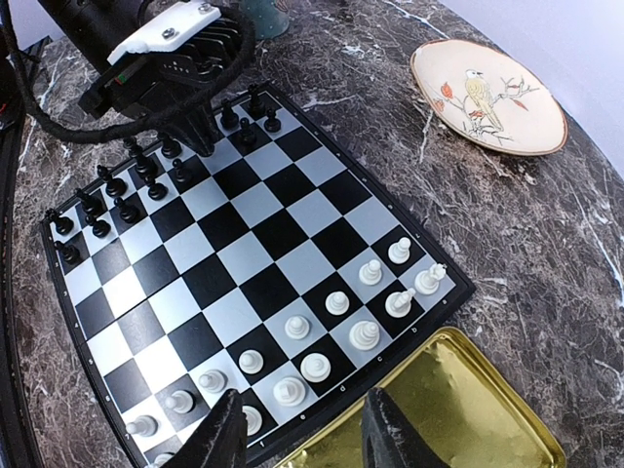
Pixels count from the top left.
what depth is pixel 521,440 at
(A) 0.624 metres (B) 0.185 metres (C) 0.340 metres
(B)

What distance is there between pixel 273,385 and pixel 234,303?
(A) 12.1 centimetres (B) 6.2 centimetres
(B)

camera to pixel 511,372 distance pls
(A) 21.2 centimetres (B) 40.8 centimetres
(A)

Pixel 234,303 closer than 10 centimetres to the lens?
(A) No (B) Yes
(A)

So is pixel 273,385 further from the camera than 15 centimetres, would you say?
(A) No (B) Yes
(B)

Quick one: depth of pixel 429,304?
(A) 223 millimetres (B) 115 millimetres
(A)

